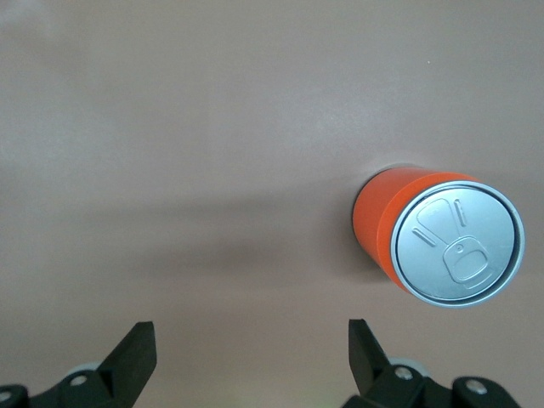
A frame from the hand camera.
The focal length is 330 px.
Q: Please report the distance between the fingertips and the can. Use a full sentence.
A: The can is located 33.8 cm from the end effector's fingertips.
